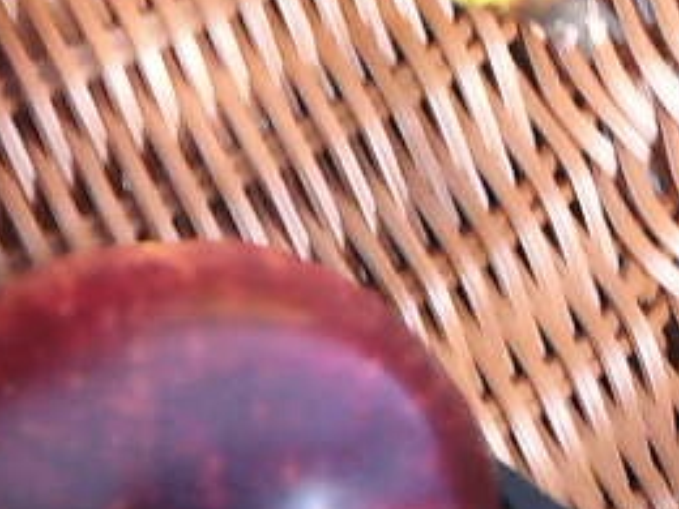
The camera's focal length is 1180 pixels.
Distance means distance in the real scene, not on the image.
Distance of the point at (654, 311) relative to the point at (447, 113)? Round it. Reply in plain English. Straight line: 4 centimetres.
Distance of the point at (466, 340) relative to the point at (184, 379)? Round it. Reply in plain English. Straight line: 8 centimetres.
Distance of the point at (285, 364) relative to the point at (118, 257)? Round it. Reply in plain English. Straight line: 2 centimetres.
